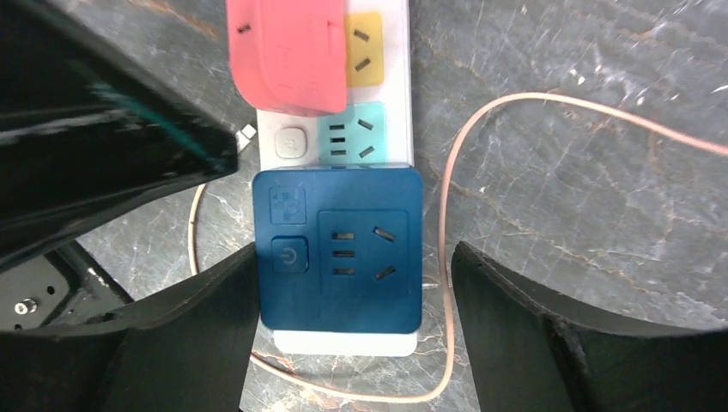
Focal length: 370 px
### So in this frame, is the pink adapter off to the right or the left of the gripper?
left

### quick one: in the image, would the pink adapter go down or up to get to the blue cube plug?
down

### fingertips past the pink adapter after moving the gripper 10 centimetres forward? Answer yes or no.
yes

